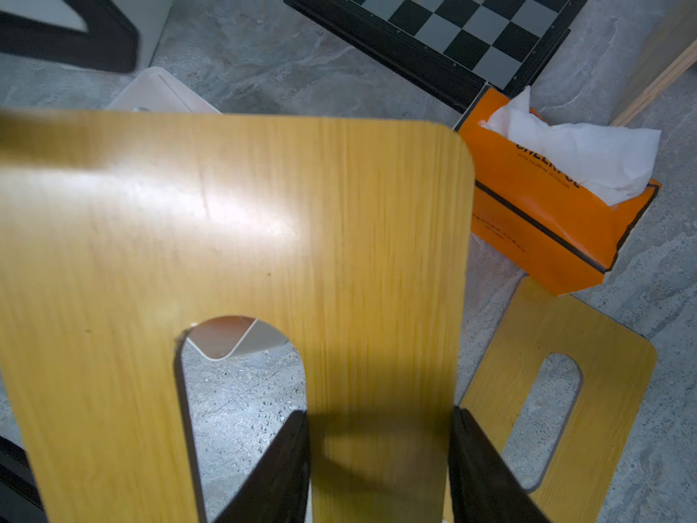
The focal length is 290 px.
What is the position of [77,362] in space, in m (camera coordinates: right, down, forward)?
(-0.077, 0.027, 0.093)

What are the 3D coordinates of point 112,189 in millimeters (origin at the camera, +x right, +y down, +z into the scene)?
(-60, -17, 81)

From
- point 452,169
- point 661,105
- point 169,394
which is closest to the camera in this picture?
point 452,169

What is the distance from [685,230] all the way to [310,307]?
385 millimetres

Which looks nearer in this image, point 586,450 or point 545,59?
point 586,450

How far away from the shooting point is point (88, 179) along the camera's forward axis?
81mm

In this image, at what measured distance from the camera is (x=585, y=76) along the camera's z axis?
29.2cm

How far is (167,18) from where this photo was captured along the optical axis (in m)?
0.39

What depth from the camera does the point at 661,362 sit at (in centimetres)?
24.0

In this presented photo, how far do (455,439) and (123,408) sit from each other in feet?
0.32

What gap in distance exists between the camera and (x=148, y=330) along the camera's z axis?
88 millimetres

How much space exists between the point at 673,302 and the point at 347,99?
377mm

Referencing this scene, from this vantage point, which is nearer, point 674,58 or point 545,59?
point 674,58

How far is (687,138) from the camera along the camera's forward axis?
10.60 inches

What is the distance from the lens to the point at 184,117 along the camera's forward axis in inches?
3.03

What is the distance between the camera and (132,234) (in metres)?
0.08

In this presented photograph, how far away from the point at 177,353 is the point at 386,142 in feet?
0.26

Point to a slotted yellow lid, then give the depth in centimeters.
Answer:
(221, 204), 8.0 centimeters
